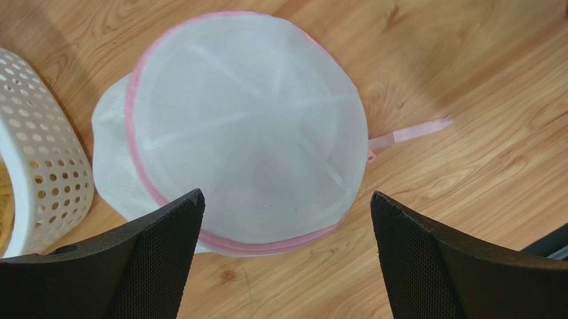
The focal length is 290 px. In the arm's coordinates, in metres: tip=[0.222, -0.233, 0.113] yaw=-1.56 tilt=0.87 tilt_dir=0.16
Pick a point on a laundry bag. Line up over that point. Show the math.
Laundry bag: at (231, 118)
Where the gripper would land: (292, 193)
Gap right in the image ~ -0.035 m
Gap up in the image ~ 0.042 m
Image right, in the arm's axes = (cos(yaw), sin(yaw)) = (cos(-1.56), sin(-1.56)) = (0.011, -1.000)
Image up, in the arm's axes = (-sin(yaw), cos(yaw)) = (1.000, 0.011)
Move = gap right * image right + gap up * image up = -0.035 * (0.011, -1.000) + 0.042 * (1.000, 0.011) = (0.042, 0.035) m
Goal = tip + move = (0.222, -0.233) + (0.042, 0.035) = (0.264, -0.198) m
Distance to move = sqrt(0.042**2 + 0.035**2) = 0.055 m
Already lined up (within 0.02 m)? 0.055 >= 0.02, so no
